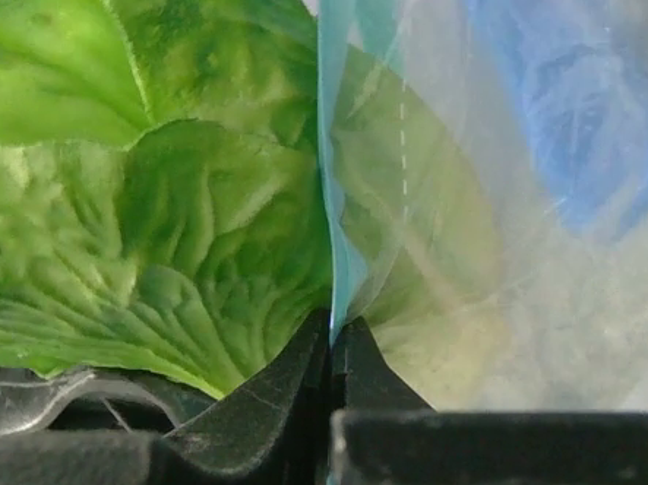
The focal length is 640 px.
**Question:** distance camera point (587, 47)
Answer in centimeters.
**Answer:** The camera is 32.3 centimeters from point (587, 47).

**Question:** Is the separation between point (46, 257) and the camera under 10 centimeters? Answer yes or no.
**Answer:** no

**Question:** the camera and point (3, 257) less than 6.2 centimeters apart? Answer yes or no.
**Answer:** no

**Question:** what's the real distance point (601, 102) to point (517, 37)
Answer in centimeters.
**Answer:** Straight line: 5.6 centimeters.

